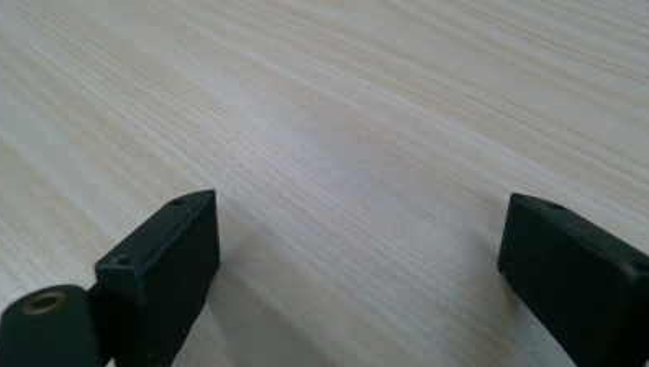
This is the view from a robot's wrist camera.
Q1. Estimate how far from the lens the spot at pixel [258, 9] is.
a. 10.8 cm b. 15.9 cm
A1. b

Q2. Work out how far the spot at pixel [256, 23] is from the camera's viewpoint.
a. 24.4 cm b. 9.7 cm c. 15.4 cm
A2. c

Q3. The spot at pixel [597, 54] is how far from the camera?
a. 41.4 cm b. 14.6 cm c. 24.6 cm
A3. b

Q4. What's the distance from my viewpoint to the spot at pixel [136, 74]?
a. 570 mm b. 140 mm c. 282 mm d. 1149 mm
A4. b

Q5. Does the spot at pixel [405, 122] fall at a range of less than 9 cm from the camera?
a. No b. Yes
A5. a

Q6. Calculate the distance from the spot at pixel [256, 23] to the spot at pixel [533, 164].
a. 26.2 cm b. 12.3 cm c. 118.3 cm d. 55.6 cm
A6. b

